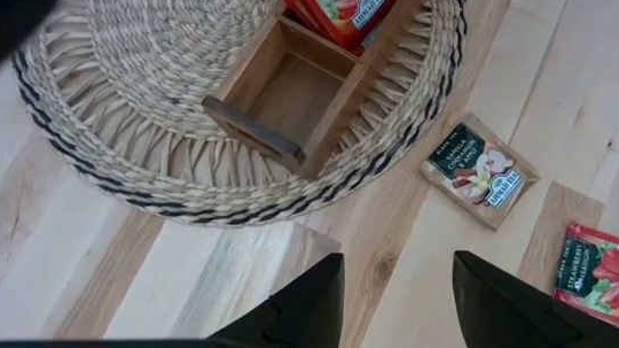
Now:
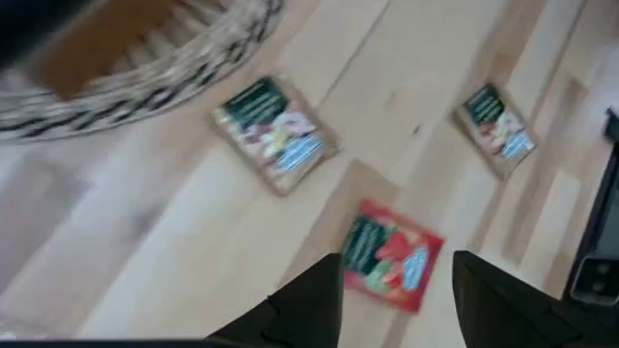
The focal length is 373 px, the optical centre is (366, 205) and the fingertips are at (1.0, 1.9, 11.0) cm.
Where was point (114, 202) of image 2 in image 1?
[360, 254]
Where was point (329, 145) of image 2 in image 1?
[528, 175]
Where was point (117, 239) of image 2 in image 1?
[367, 285]
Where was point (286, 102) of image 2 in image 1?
[481, 144]
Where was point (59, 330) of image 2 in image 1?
out of view
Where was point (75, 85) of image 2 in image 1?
[319, 166]
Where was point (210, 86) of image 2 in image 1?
[415, 143]
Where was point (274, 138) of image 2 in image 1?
[479, 179]
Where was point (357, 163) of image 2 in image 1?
[556, 188]
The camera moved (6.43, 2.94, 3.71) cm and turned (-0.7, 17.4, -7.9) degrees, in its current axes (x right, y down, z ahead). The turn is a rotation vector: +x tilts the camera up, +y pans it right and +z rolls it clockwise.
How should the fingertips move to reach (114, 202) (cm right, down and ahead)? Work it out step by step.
Same point in image 1: (360, 254)
Lens distortion: small
With the camera's turn undone = (360, 254) rotated by (0.7, -17.4, 7.9) degrees = (236, 242)
Shift in x = 236 - 114 = 122 px
Pixels from centre = 236 - 366 = -130 px
Depth = (focal length * move right - pixels from centre * move ahead) / shift = (373 * 6.43 - (-130) * 3.71) / 122 = (2398.39 - (-482.3)) / 122 = 2880.69 / 122 = 23.6 cm
Right of the camera: about -16.2 cm
Down from the camera: about -0.2 cm
From the fingertips = (right, down, depth) - fingertips = (-16.2, -0.2, 23.6) - (1.0, 1.9, 11.0) = (-17.2, -2.1, 12.6) cm
Between the fingers? no
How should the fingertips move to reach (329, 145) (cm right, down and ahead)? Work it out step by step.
Same point in image 1: (528, 175)
Lens distortion: small
With the camera's turn undone = (528, 175) rotated by (0.7, -17.4, 7.9) degrees = (409, 186)
Shift in x = 409 - 329 = 80 px
Pixels from centre = 409 - 366 = 43 px
Depth = (focal length * move right - pixels from centre * move ahead) / shift = (373 * 6.43 - 43 * 3.71) / 80 = (2398.39 - 159.53) / 80 = 2238.86 / 80 = 28.0 cm
Right of the camera = (x - centre x) * depth / focal length = (329 - 366) * 28.0 / 373 = -2.8 cm
Down from the camera = (y - centre y) * depth / focal length = (145 - 205) * 28.0 / 373 = -4.5 cm
From the fingertips = (right, down, depth) - fingertips = (-2.8, -4.5, 28.0) - (1.0, 1.9, 11.0) = (-3.8, -6.4, 17.0) cm
Between the fingers? no
